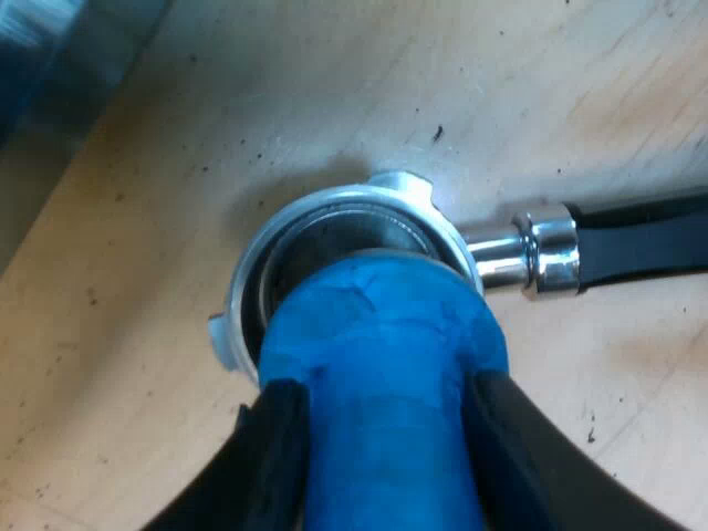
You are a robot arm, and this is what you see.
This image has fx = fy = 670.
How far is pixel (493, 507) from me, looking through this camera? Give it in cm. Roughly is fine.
10

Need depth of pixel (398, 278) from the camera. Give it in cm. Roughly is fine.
13

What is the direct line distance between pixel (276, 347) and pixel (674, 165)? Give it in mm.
140

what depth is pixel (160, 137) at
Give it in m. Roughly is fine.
0.18

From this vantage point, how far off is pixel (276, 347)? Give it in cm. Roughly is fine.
13

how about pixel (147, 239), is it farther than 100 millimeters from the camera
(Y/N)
Y

